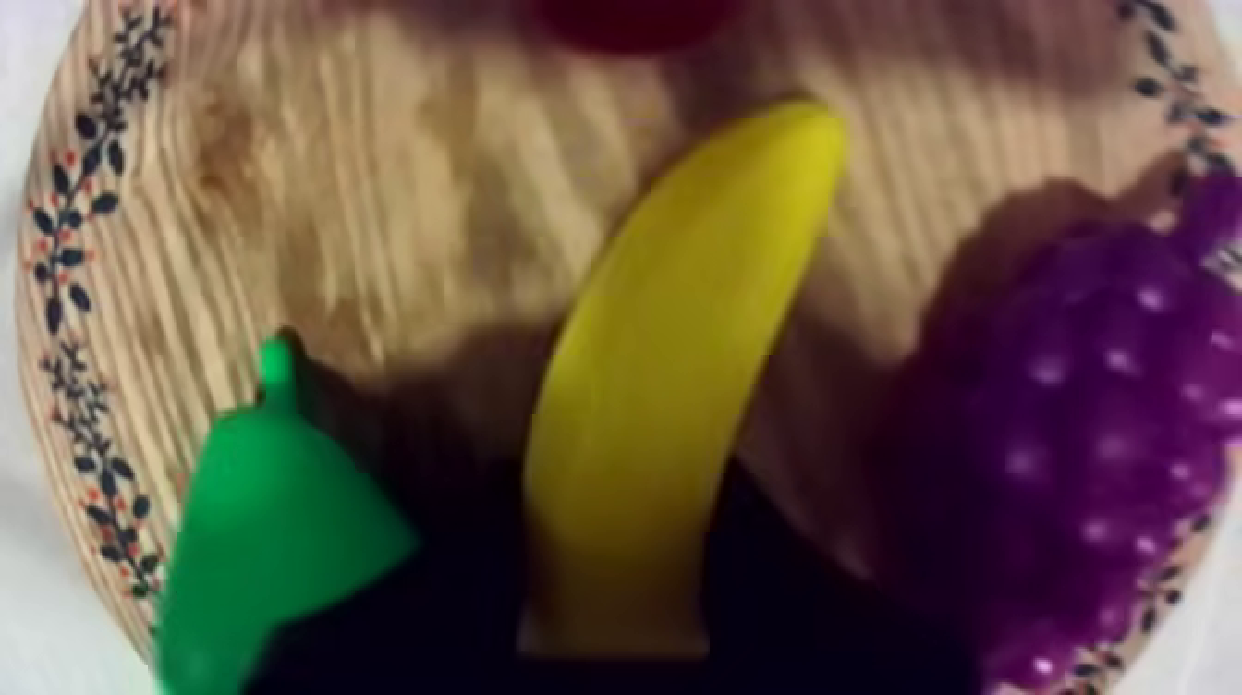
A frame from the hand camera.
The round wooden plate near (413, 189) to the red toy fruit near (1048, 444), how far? The estimated distance from the red toy fruit near (1048, 444) to the round wooden plate near (413, 189) is 12 centimeters.
